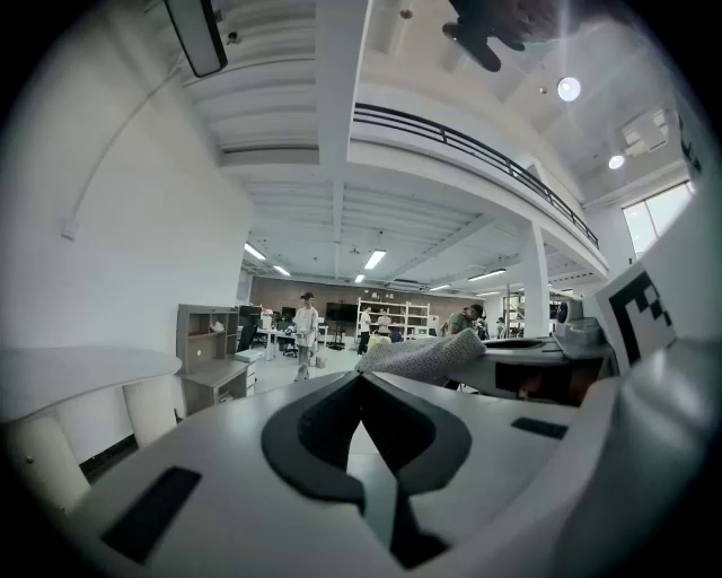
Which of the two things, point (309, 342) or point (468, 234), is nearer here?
point (468, 234)

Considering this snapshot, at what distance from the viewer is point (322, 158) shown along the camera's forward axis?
123.9cm

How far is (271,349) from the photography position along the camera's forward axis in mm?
4076

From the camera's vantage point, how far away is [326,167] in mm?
1342

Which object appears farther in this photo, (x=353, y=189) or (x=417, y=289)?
(x=417, y=289)

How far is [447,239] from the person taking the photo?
283.8 centimetres

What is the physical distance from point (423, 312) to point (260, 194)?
16.118 ft

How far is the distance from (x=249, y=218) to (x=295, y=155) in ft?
4.373

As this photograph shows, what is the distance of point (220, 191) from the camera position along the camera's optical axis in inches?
55.35

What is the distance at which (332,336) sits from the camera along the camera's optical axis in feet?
17.031

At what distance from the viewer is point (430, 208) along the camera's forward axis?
213.0 centimetres

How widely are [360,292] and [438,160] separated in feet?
13.748

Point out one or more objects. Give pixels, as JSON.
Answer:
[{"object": "cloth", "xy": [423, 355]}]

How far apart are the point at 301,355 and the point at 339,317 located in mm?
2127

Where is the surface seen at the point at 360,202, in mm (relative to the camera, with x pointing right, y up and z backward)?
(-3, 1194, -2203)

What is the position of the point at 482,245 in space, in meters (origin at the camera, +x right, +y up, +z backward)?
(2.381, 0.857, -2.883)

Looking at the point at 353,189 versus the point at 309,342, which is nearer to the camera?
the point at 353,189

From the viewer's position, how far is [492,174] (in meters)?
1.331
